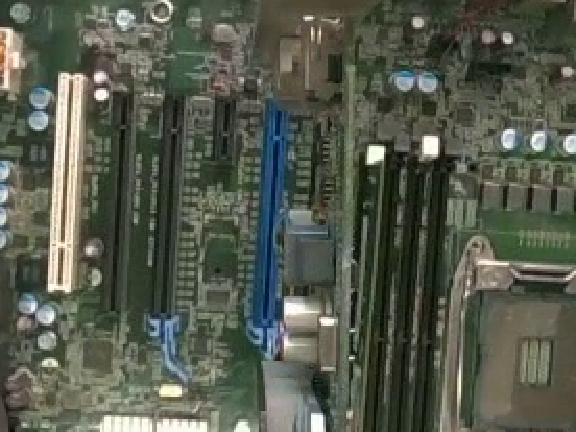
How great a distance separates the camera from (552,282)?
1.139 feet

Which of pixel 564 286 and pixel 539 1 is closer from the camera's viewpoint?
pixel 539 1

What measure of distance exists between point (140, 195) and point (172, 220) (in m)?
0.016

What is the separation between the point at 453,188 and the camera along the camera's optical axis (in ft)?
1.129

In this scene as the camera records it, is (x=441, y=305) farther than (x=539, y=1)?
Yes

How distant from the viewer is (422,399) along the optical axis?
1.128 ft

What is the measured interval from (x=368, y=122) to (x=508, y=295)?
0.305 ft

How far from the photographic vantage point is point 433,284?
1.124 feet

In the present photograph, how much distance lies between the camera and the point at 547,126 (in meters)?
0.347

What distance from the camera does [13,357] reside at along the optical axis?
330 mm

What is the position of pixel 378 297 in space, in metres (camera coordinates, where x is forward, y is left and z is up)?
(0.339, -0.037, -0.034)

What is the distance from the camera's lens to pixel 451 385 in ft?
1.134

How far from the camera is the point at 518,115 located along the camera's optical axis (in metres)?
0.346

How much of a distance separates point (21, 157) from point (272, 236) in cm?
10.6

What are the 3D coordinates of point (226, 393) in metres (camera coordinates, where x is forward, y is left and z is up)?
(0.338, 0.026, -0.074)

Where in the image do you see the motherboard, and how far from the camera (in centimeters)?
(220, 207), 33.7 centimeters

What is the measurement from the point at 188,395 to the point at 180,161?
0.316ft
